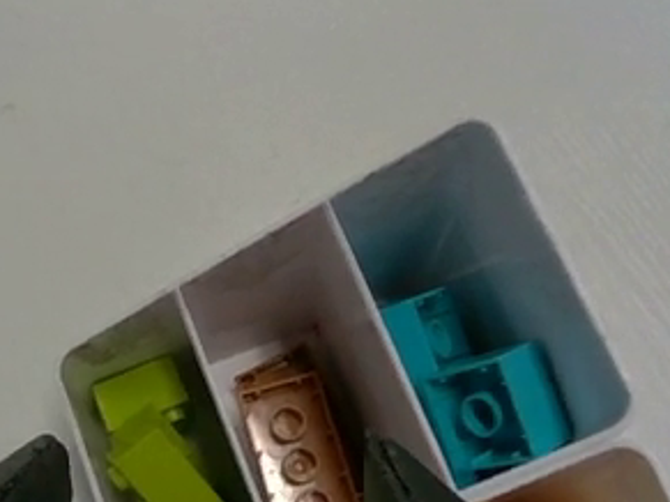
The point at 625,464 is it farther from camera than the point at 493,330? no
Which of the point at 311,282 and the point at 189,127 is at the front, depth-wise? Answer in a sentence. Of the point at 189,127 and the point at 311,282, the one nearer the lens is the point at 311,282.
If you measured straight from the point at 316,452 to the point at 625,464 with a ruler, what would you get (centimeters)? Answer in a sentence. Measured in 3D, the distance from the point at 316,452 to the point at 625,464 is 12.7 cm.
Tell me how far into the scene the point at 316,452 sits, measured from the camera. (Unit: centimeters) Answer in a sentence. Relative to the camera, the point at 316,452 sits at a depth of 32.8 cm.
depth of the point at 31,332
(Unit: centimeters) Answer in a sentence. From the viewpoint of this photo, the point at 31,332 is 36.8 cm away.
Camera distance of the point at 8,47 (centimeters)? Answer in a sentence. The point at 8,47 is at a depth of 42.1 cm.
